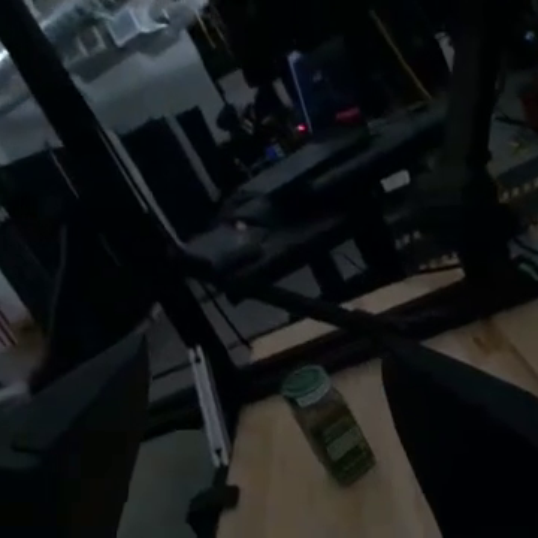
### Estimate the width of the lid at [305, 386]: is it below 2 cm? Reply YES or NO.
NO

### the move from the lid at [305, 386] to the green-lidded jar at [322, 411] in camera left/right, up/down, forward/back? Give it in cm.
right: 1.4 cm, down: 2.2 cm, back: 0.3 cm

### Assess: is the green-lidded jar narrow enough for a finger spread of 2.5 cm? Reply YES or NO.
NO

